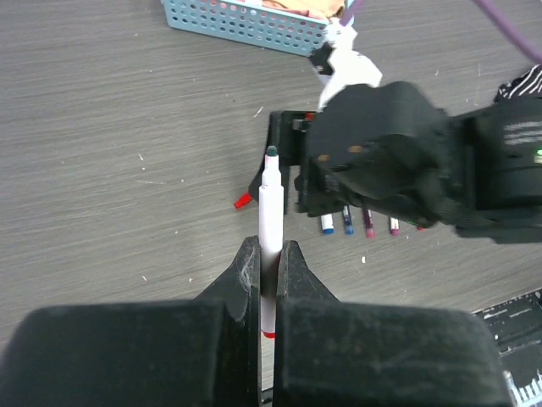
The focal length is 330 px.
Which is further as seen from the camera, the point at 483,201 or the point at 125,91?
the point at 125,91

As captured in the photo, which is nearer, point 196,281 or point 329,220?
point 196,281

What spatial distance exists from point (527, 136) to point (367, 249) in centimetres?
30.8

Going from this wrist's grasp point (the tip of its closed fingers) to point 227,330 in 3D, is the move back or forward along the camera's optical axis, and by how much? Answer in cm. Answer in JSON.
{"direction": "back", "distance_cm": 10.7}

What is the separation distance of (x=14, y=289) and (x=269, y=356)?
1.034 feet

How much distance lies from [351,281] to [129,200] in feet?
1.051

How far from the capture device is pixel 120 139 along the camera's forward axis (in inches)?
18.28

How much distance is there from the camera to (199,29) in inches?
20.71

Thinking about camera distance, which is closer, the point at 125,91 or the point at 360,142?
the point at 360,142

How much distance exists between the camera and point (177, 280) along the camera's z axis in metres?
0.420

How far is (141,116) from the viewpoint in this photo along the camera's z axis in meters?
0.479

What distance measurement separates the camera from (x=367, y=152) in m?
0.181

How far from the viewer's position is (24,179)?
0.428 m

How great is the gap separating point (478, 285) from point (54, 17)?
0.759 meters

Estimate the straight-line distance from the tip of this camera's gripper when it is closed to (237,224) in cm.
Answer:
30.7

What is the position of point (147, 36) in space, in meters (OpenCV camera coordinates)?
(-0.196, -0.267, 0.522)

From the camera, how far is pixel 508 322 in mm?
470

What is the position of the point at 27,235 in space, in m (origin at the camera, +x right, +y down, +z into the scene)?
(-0.304, 0.038, 0.408)

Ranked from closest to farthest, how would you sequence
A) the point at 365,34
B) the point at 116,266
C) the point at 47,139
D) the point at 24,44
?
the point at 116,266, the point at 47,139, the point at 24,44, the point at 365,34

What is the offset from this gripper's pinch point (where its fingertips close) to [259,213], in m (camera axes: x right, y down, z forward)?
(-0.002, -0.014, -0.027)

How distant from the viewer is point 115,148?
45.9 centimetres

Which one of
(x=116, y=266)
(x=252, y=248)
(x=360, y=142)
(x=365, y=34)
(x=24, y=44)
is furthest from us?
(x=365, y=34)

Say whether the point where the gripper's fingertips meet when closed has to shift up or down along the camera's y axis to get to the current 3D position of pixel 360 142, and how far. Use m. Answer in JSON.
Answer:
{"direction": "up", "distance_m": 0.051}

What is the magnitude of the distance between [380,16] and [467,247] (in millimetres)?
441

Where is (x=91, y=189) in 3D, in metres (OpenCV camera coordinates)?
(-0.238, -0.021, 0.437)

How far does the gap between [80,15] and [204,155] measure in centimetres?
30.8

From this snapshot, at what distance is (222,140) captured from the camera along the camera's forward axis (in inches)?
19.19
